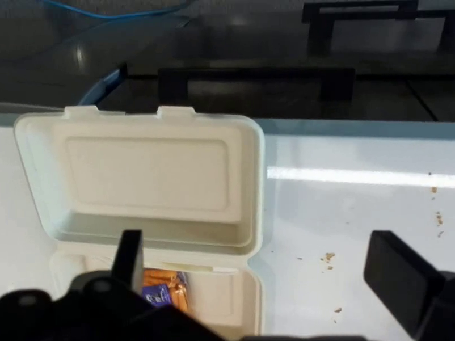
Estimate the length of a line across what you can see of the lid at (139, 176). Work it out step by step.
Real span ≈ 22.9 cm
Edge pixels: (25, 169), (262, 184)
Span in the image = √((262 − 25)² + (184 − 169)²) = 237 px
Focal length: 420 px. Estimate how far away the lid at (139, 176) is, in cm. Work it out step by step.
Depth = focal length × real span / span in the image = 420 × 22.9 / 237 = 40.6 cm
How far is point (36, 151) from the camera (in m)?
0.41
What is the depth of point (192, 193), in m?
0.42
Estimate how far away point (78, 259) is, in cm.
51.4
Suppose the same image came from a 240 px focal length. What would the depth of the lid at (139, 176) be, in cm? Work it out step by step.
Depth = focal length × real span / span in the image = 240 × 22.9 / 237 = 23.2 cm
